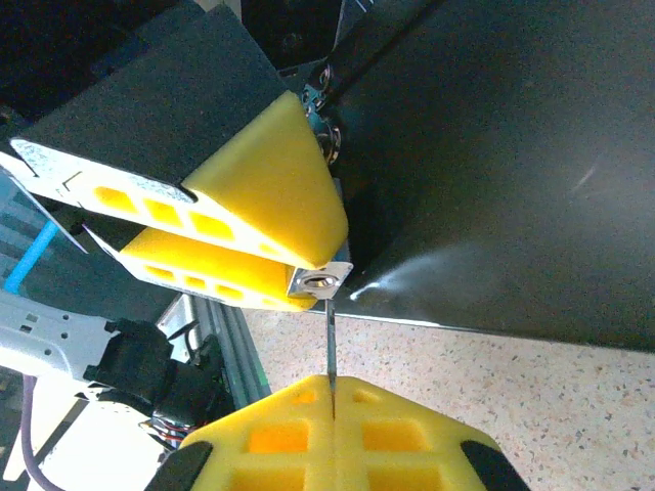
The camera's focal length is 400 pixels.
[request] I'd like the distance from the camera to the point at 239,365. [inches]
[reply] Approx. 18.7 in.
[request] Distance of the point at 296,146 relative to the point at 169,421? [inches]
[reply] Approx. 17.1 in.
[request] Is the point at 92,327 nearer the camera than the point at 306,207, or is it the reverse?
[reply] The point at 306,207.
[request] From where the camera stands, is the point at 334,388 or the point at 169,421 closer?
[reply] The point at 334,388.
